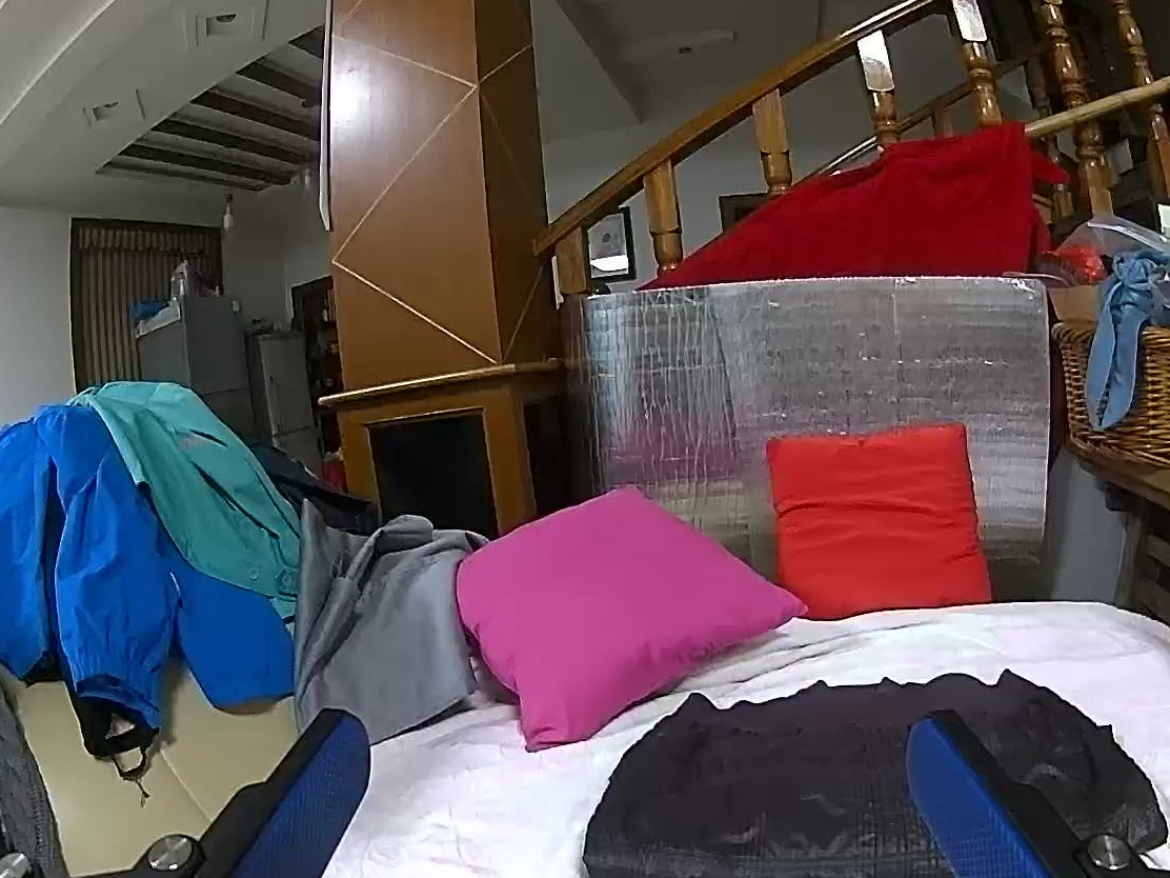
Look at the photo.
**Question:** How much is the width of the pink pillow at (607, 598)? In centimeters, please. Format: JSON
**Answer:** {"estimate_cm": 35.2}

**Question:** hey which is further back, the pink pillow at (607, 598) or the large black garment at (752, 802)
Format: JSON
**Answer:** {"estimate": "pink pillow"}

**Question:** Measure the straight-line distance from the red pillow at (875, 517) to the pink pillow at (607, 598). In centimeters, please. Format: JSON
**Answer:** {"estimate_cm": 57.1}

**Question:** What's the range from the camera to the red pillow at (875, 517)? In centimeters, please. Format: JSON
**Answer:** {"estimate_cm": 111.7}

